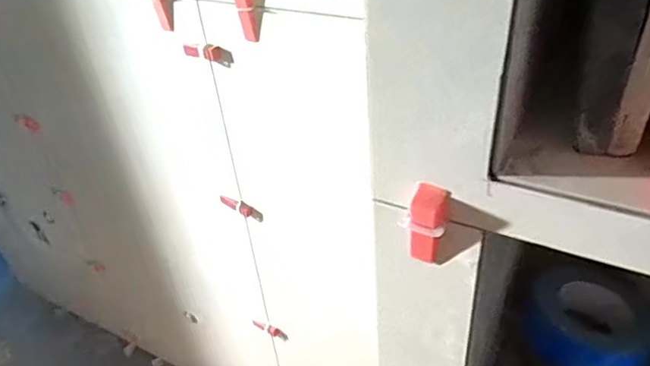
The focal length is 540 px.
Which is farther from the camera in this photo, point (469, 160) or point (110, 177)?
point (110, 177)

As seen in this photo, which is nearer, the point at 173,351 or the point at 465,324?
the point at 465,324

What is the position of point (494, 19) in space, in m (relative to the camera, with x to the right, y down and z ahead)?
(0.086, -0.083, 0.276)

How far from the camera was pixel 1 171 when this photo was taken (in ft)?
5.08

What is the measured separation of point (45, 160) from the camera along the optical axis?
4.412 feet

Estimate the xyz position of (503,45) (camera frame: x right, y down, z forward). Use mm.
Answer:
(92, -71, 282)

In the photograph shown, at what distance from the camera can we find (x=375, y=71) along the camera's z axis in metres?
0.33

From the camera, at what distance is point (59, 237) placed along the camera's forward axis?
63.46 inches

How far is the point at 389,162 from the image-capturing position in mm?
364

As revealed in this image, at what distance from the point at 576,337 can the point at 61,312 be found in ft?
5.80

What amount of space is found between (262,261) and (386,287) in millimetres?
682

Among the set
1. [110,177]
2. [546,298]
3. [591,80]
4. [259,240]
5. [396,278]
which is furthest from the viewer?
[110,177]

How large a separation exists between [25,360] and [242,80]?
1461 mm

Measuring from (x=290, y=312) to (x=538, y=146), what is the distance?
3.023 feet

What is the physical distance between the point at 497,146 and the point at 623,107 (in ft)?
0.24

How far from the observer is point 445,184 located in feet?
1.15

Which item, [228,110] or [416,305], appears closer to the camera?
[416,305]

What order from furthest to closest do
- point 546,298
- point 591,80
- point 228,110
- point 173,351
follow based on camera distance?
point 173,351 > point 228,110 > point 546,298 > point 591,80

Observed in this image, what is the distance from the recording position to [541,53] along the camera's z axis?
0.35m

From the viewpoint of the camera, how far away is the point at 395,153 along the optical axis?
357 mm

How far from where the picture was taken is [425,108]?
0.32 meters

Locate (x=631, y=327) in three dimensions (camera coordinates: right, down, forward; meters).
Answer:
(0.315, 0.149, 0.559)

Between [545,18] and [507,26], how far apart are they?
0.288 ft
